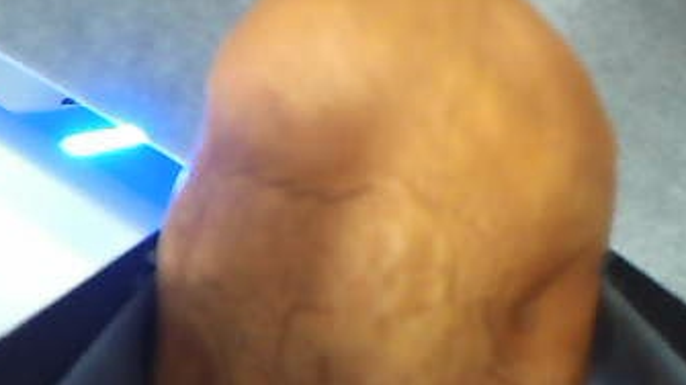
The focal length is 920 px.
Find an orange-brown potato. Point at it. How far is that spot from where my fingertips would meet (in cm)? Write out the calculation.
Where the fingertips would meet: at (390, 296), depth ≈ 12.3 cm
Orange-brown potato: at (381, 250), depth ≈ 9.3 cm
Forward = object depth - fingertip depth = 9.3 - 12.3 = -3.0 cm
Right of the fingertips ≈ -0.1 cm
Down from the fingertips ≈ -1.2 cm
Straight-line distance = √(forward² + right² + down²) = √((-3.0)² + (-0.1)² + (-1.2)²) = 3.2 cm
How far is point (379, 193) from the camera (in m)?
0.10
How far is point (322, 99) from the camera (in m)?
0.10
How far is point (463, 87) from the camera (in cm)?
10.1
